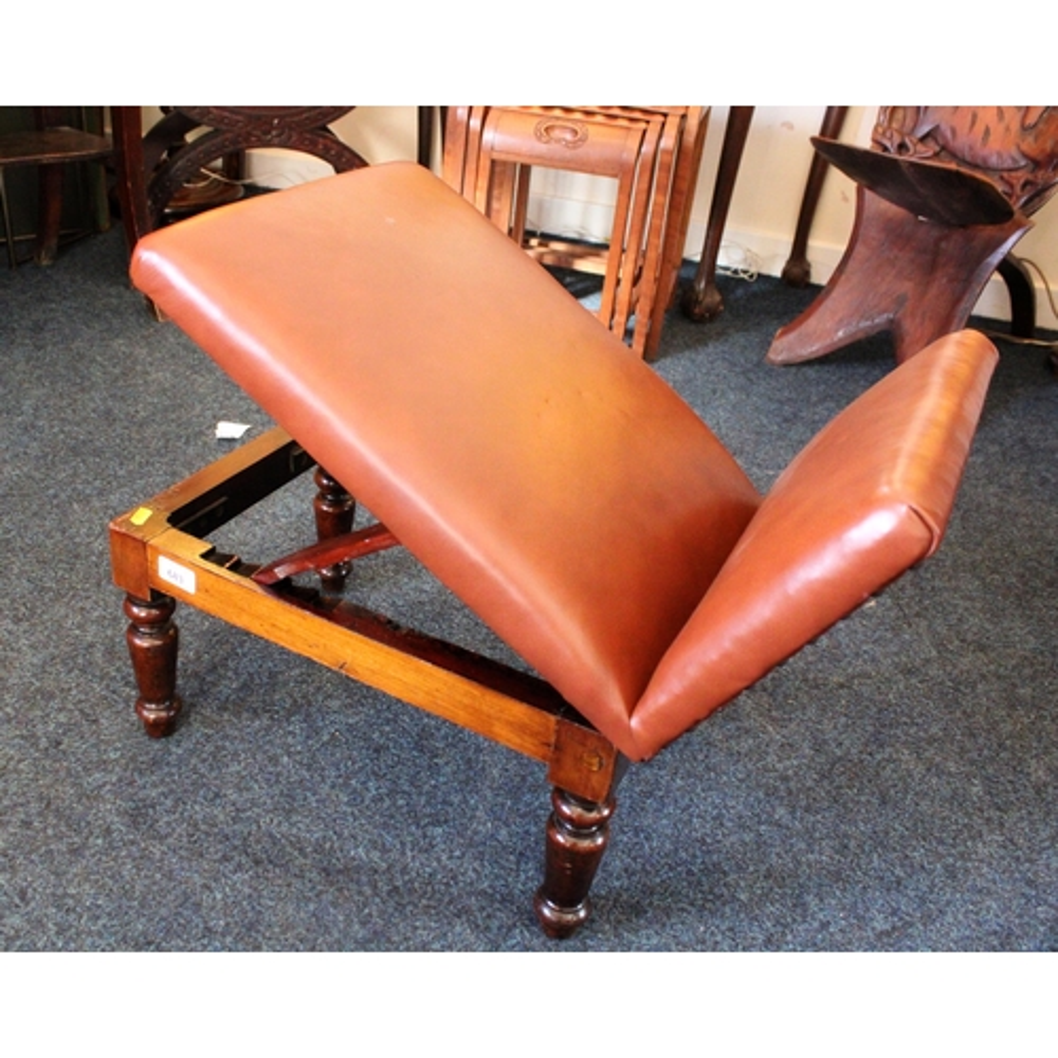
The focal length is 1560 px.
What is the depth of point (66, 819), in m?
1.430
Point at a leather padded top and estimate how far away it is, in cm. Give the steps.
Location: (468, 417)
Opposite edges: (231, 206), (688, 612)
Span in pixels = √((688 − 231)² + (612 − 206)²) = 611 px
Physical span ≈ 52.0 cm
Distance from the camera = focal length × physical span / span in pixels = 1560 × 52.0 / 611 = 132.8 cm
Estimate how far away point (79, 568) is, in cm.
175.5
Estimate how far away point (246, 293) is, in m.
1.273
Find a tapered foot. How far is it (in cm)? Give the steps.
Location: (572, 862)
Opposite edges: (555, 938), (582, 800)
Span in pixels = √((582 − 555)² + (938 − 800)²) = 141 px
Physical span ≈ 11.8 cm
Distance from the camera = focal length × physical span / span in pixels = 1560 × 11.8 / 141 = 130.6 cm
